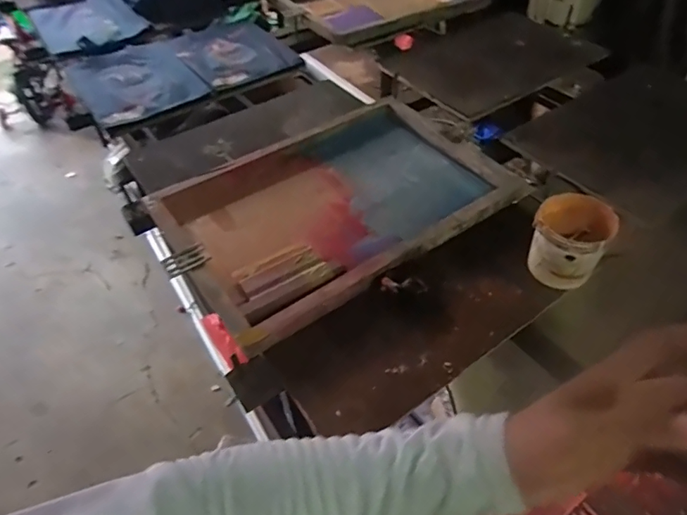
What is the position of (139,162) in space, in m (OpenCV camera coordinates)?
(-0.496, -0.231, 1.200)

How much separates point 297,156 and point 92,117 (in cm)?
62.4

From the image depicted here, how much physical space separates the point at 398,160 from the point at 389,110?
0.200 m

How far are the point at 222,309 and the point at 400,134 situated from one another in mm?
665

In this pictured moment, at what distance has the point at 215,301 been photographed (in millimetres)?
839

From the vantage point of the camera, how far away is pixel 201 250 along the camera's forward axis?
908 millimetres

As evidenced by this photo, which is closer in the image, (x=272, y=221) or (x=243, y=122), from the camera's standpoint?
(x=272, y=221)

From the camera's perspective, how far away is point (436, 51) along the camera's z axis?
184.1cm

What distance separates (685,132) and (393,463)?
47.07 inches

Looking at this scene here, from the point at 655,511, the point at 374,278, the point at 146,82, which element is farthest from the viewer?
the point at 146,82

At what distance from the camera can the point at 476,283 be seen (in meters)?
0.870

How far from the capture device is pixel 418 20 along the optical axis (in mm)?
1741

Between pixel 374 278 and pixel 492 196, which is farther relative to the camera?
pixel 492 196

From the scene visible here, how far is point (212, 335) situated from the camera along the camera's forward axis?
155.5 cm

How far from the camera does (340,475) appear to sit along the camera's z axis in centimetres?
33.1

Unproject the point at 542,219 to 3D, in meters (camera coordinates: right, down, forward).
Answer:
(0.348, -0.066, 0.838)

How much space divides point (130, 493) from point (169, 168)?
1.050m

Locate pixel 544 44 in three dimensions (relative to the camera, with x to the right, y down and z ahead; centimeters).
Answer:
(69.3, -73.4, 165.1)

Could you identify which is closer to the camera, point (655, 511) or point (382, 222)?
point (655, 511)

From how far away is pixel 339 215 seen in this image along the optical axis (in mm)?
1014

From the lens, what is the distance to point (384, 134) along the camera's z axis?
123.2cm

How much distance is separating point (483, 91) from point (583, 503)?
143.1 cm

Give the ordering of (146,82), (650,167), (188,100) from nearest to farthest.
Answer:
(650,167) → (188,100) → (146,82)
